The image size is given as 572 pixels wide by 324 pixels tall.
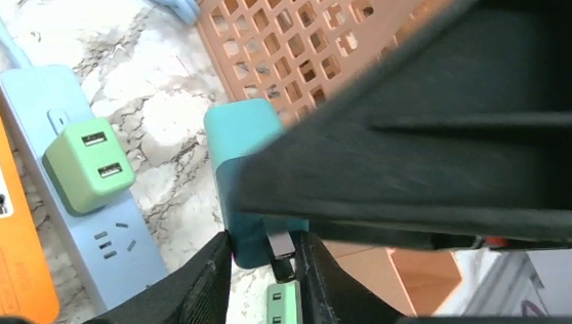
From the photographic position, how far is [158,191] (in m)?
0.323

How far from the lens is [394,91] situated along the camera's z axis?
108 millimetres

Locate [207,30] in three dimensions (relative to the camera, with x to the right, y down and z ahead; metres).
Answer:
(-0.068, -0.114, 0.391)

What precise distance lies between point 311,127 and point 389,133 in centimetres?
1.8

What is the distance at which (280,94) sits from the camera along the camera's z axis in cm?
36.7

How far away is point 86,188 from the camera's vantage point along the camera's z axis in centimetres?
22.4

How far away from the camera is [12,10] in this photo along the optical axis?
11.78 inches

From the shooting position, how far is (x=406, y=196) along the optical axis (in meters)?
0.101

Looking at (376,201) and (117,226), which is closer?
(376,201)

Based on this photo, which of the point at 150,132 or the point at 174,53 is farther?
the point at 174,53

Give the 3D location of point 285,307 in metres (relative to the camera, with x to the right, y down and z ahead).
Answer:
(-0.001, 0.111, 0.333)

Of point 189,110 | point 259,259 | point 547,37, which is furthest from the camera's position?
point 189,110

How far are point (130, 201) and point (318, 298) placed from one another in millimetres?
215

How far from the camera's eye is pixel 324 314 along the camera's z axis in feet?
0.264

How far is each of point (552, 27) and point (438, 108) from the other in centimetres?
3.6

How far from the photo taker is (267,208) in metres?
0.101

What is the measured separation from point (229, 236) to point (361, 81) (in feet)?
0.208

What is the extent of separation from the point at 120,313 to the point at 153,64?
306 millimetres

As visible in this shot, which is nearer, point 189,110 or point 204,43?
point 189,110

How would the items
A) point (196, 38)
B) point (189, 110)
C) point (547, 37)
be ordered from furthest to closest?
1. point (196, 38)
2. point (189, 110)
3. point (547, 37)

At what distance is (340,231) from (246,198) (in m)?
0.095

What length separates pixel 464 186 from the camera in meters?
0.102

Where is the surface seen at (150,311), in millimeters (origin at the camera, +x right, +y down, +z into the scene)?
(-25, 27, 79)
